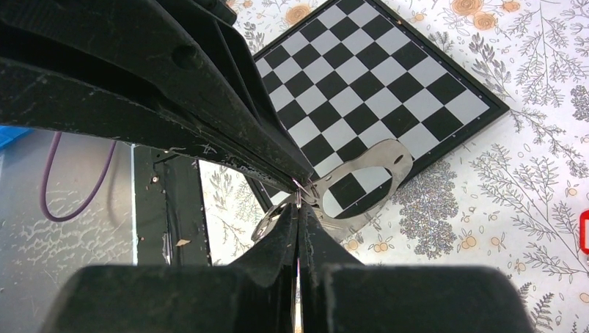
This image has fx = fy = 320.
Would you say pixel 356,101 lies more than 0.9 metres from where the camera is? nope
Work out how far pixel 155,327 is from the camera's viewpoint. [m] 0.030 metres
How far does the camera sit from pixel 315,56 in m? 0.483 metres
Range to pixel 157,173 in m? 0.528 metres
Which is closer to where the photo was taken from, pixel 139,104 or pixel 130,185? pixel 139,104
